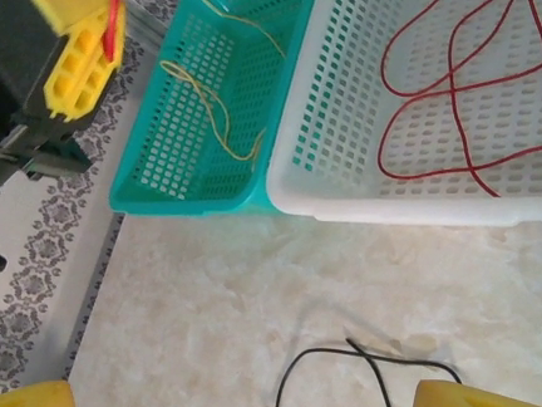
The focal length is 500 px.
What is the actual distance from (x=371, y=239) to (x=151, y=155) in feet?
1.04

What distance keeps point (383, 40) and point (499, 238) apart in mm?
233

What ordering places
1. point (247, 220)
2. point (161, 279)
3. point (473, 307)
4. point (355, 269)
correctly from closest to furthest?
point (473, 307) → point (355, 269) → point (247, 220) → point (161, 279)

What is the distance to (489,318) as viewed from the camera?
0.36 meters

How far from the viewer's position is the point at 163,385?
0.56 meters

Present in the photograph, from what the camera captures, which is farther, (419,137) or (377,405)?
(419,137)

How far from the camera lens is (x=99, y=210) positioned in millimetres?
826

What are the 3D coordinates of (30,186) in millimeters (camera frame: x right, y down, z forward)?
(-372, -27, 741)

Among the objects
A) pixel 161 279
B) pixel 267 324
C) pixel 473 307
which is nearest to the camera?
pixel 473 307

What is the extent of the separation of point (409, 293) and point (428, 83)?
0.654 feet

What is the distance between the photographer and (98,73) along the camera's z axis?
0.782ft

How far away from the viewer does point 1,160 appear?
0.22 metres

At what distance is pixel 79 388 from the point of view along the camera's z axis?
0.67m

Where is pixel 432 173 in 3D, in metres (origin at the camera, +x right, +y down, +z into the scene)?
(0.136, -0.025, 0.427)

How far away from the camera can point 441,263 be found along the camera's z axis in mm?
406

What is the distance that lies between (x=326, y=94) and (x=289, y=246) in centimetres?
16.0

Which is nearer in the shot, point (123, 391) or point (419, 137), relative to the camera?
point (419, 137)

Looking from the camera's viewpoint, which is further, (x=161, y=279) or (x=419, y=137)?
(x=161, y=279)

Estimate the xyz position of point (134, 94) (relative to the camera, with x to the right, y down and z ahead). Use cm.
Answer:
(-24.5, -19.5, 87.8)

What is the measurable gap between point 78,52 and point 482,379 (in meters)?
0.33

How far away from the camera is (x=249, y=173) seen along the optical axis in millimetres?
603

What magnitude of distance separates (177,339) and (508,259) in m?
0.37

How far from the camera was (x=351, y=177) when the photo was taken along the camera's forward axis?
46.5 centimetres
